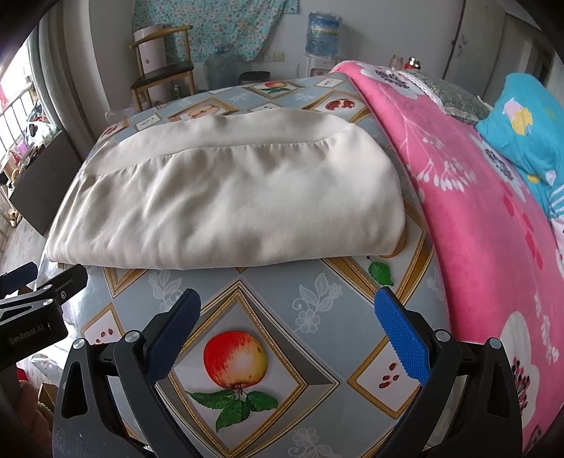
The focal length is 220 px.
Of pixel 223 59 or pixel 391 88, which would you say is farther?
pixel 223 59

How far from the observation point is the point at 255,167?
0.833 ft

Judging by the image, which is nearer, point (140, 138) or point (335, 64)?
point (140, 138)

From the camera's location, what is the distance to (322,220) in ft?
0.612

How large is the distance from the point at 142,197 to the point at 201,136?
0.374ft

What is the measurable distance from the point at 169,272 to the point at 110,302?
87mm

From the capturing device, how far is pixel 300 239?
0.183 metres

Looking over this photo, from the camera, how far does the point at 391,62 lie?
74.0 centimetres

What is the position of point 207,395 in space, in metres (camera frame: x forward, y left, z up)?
(0.137, 0.068, -0.140)

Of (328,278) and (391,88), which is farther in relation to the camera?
(391,88)

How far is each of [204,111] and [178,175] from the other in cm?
26.1

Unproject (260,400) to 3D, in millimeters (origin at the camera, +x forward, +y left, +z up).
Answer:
(139, 23, -141)

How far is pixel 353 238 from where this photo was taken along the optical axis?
185 mm

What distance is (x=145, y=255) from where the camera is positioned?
17.5 cm

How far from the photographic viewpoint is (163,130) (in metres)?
0.279

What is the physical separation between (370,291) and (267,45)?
190.9 centimetres

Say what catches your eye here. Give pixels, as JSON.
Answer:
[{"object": "blue pillow", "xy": [529, 123]}, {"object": "pink flowered blanket", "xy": [475, 218]}]

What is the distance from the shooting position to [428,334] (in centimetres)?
6.6
